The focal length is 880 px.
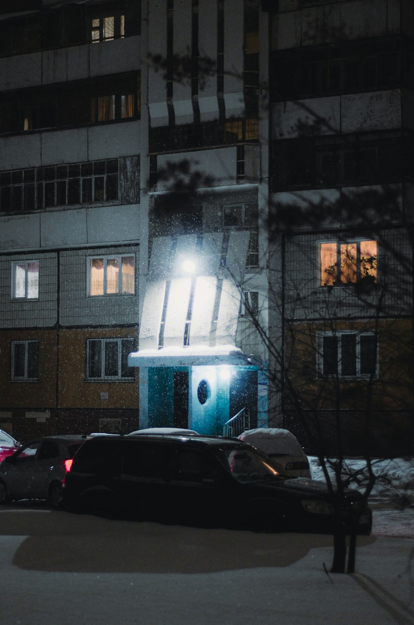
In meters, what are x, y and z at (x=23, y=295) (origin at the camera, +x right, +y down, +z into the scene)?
(-6.64, -0.62, 31.73)

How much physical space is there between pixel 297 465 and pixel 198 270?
1244cm

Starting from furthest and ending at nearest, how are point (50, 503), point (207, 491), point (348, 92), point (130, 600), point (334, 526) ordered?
point (348, 92), point (50, 503), point (207, 491), point (334, 526), point (130, 600)

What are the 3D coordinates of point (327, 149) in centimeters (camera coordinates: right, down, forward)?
(380, -515, 2775)

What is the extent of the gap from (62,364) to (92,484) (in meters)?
17.9

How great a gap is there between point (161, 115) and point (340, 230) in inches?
733

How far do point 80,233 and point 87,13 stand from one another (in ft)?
26.1

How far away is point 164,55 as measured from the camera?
29188 millimetres

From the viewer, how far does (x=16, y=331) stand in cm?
3144

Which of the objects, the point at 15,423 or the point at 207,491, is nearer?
the point at 207,491

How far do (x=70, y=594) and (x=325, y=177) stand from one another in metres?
21.4

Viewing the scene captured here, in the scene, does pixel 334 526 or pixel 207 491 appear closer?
pixel 334 526

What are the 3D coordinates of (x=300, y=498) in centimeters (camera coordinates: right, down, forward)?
(122, 242, 1137)

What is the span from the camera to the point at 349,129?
27.3 meters

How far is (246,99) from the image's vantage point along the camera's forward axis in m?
28.2

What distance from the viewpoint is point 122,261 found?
30031 millimetres

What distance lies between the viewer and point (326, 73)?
28047mm

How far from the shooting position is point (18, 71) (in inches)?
1260

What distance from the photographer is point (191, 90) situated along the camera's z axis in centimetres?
2862

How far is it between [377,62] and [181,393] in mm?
12412

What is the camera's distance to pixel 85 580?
851 cm

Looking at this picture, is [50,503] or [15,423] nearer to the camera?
[50,503]

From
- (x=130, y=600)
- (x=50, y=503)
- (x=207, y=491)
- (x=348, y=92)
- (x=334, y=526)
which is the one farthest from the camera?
(x=348, y=92)
